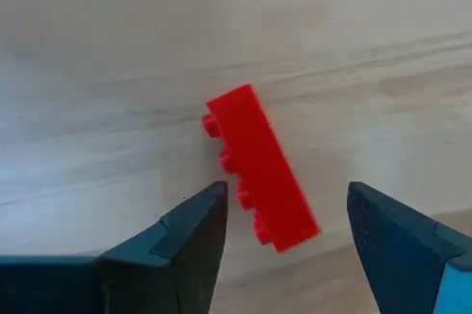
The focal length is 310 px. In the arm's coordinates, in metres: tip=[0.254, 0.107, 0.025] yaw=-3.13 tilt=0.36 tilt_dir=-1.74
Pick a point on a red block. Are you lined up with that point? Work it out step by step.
Red block: at (261, 168)
Where the gripper would land: (286, 190)
Offset right in the image ~ -0.011 m
Offset up in the image ~ 0.009 m
Image right, in the arm's axes = (cos(yaw), sin(yaw)) = (cos(-3.13), sin(-3.13)) = (-1.000, -0.012)
Image up, in the arm's axes = (-sin(yaw), cos(yaw)) = (0.012, -1.000)
Move = offset right * image right + offset up * image up = -0.011 * (-1.000, -0.012) + 0.009 * (0.012, -1.000) = (0.011, -0.009) m
New position = tip + move = (0.254, 0.107) + (0.011, -0.009) = (0.265, 0.098) m
Distance to move = sqrt(0.011**2 + (-0.009)**2) = 0.014 m
Lined up (within 0.02 m)? 0.014 < 0.02, so yes
